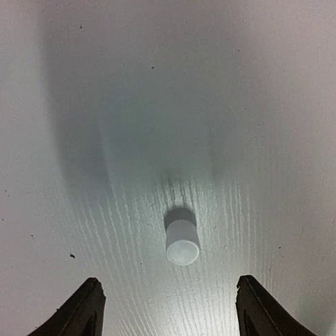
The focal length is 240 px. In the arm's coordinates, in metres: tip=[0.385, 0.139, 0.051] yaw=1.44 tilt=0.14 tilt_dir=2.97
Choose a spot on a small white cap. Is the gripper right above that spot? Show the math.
Small white cap: pixel (182, 242)
Where the gripper would land: (169, 238)
Gap right in the image ≈ 0.007 m
Gap up in the image ≈ 0.001 m
Image right, in the arm's axes = (cos(yaw), sin(yaw)) = (cos(1.44), sin(1.44)) = (0.130, 0.991)
Image up, in the arm's axes = (-sin(yaw), cos(yaw)) = (-0.991, 0.130)
Move = gap right · image right + gap up · image up = 0.007 · (0.130, 0.991) + 0.001 · (-0.991, 0.130) = (0.000, 0.007) m
New position = tip + move = (0.385, 0.139) + (0.000, 0.007) = (0.385, 0.146) m
Distance to move = √(0.000² + 0.007²) = 0.007 m
Lined up (within 0.02 m)? 0.007 < 0.02, so yes
